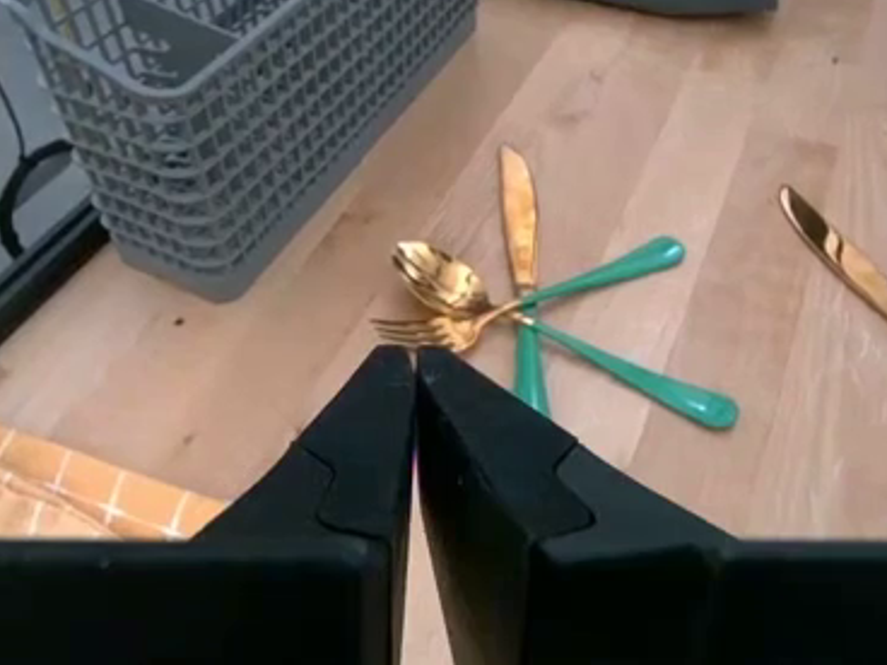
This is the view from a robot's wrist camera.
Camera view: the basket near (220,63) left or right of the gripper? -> Aligning the TCP with the basket requires a shift to the left.
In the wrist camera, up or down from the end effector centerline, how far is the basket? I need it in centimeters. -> Looking through the wrist camera, the vertical separation between the gripper's forward line and the basket is 1.6 centimeters up.
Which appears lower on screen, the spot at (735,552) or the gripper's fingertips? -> The spot at (735,552) is lower in the picture.
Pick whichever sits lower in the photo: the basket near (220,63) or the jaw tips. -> The jaw tips are lower in the photo.
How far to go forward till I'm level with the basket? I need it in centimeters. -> The fingertips would draw level with the basket after a forward move of 24.9 centimeters.
